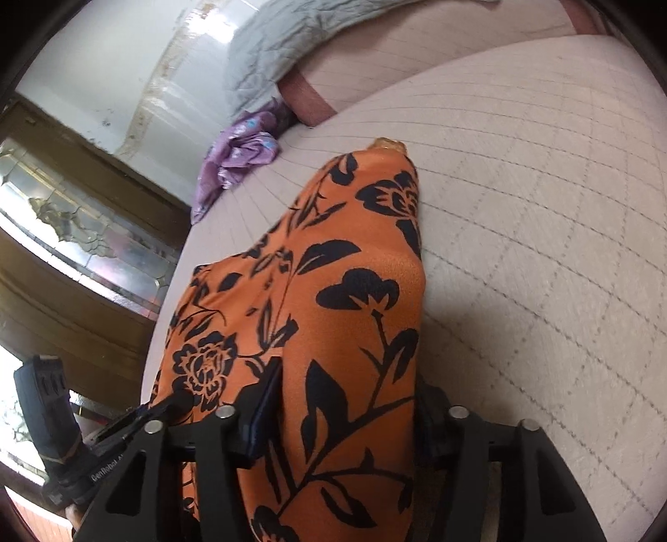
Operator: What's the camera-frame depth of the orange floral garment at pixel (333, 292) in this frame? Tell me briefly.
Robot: 4.1 inches.
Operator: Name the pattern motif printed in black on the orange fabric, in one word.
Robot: Flowers
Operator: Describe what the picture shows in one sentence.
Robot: A black gripper is holding up a piece of orange fabric with a black floral print over a bed with a beige quilted cover, with a purple cloth and a pillow farther back.
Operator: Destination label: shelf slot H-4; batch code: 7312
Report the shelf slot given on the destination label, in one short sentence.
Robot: The shelf slot is H-4.
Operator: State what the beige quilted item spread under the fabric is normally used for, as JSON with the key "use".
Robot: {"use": "covering a bed"}
